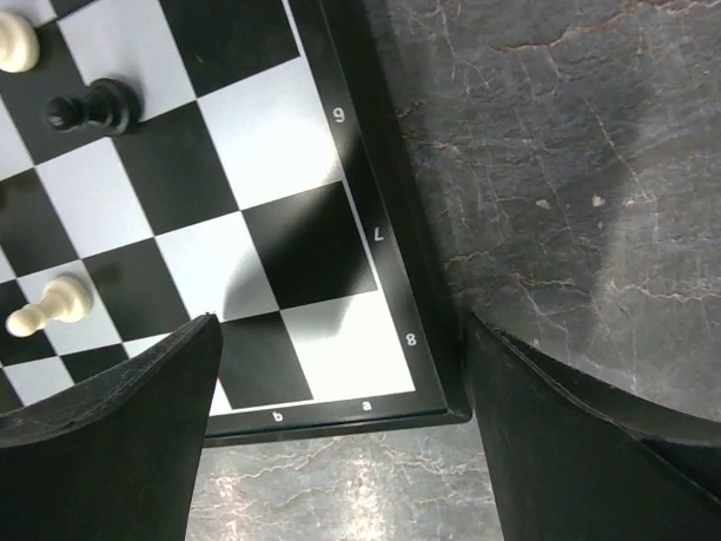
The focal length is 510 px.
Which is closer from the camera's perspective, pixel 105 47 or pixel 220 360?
pixel 105 47

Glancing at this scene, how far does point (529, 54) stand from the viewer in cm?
12.5

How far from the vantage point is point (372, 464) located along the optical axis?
0.608 feet

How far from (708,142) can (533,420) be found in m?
0.082

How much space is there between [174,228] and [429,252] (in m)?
0.076

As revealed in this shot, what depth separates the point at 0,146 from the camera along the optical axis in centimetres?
15.4

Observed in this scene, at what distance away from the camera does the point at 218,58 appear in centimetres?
12.7

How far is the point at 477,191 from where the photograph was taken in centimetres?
14.0

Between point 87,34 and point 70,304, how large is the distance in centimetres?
8.5

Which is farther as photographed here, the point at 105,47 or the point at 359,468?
the point at 359,468

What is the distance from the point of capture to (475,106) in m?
0.132

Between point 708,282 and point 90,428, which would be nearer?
point 90,428

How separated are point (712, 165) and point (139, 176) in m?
0.151

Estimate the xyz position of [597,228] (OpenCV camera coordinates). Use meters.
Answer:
(0.063, -0.011, 0.136)

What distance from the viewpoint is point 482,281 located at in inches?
5.87

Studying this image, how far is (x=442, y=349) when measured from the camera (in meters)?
0.148

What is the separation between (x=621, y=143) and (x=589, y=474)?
86 millimetres

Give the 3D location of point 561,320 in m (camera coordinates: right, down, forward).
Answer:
(0.058, 0.014, 0.147)

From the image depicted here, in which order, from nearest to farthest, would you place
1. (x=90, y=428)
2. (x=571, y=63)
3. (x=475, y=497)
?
(x=90, y=428)
(x=571, y=63)
(x=475, y=497)

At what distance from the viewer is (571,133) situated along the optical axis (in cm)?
12.9

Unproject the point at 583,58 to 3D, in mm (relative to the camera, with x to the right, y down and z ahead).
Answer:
(54, -51, 122)

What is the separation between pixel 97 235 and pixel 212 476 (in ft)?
0.369

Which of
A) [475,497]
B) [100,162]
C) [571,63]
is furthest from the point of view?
[475,497]
